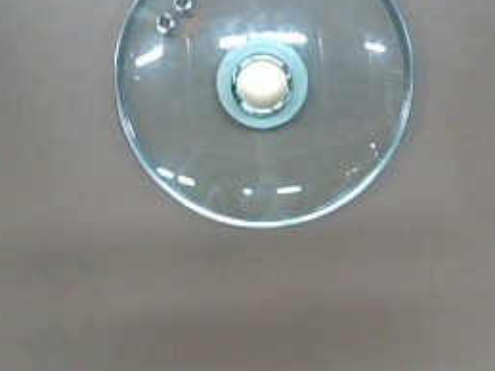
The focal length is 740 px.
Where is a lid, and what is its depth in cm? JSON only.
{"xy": [266, 50], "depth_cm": 56.1}
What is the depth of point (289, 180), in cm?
61.2
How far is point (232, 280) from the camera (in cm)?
62.3
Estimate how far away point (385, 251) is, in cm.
61.9
